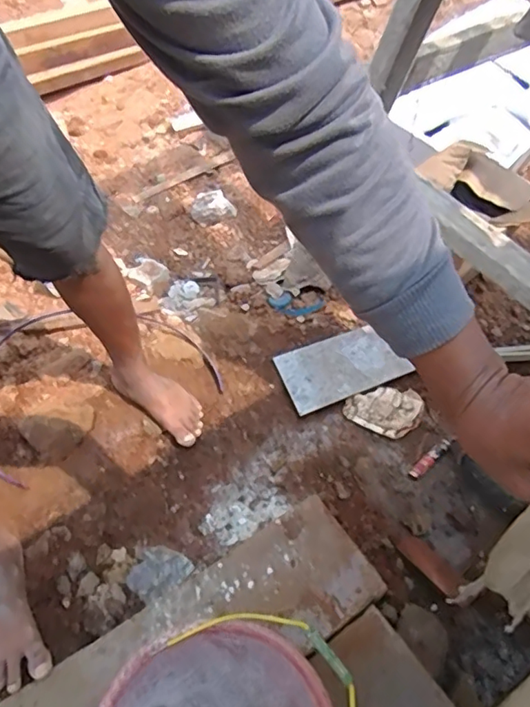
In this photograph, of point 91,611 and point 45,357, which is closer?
point 91,611

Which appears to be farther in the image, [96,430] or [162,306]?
[162,306]

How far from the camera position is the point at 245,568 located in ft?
2.982

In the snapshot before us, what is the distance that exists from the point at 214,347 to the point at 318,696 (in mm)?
729

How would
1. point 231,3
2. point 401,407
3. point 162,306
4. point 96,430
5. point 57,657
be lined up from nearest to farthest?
point 231,3 < point 57,657 < point 96,430 < point 401,407 < point 162,306

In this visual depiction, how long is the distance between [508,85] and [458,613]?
1.588 metres

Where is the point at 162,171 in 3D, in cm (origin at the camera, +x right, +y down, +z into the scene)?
(-29.4, -52.2, 155.6)

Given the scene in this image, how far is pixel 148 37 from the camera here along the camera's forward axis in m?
0.273

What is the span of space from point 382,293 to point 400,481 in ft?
2.746

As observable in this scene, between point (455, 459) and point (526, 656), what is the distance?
1.158 ft

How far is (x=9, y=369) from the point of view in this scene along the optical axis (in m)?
1.169

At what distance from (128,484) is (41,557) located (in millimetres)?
190

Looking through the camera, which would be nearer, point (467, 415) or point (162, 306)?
point (467, 415)

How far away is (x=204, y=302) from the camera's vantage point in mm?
1305

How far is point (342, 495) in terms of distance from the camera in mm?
1058

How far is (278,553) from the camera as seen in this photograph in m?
0.922

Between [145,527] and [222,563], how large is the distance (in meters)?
0.167

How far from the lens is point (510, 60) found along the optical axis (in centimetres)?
176.2

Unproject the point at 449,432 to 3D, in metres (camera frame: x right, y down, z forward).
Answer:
(0.387, 0.166, 1.144)

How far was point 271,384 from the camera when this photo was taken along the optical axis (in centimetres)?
118.1

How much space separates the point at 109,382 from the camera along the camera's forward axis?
114.0 centimetres

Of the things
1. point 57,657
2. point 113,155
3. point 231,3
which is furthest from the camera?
point 113,155

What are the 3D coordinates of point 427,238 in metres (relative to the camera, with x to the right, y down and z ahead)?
(0.103, -0.072, 0.343)
